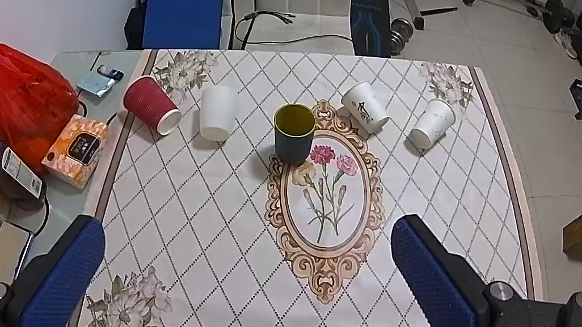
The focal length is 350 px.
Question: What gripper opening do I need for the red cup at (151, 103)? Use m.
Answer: That'd be about 0.074 m.

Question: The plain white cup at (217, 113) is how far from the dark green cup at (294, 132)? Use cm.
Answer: Close to 15.0 cm.

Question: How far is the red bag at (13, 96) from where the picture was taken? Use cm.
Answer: It's about 56.2 cm away.

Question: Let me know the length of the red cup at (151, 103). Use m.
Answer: It's about 0.125 m long.

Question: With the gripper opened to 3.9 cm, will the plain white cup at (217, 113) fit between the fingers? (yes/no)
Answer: no

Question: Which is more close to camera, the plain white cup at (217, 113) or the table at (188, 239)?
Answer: The nearer one is the table.

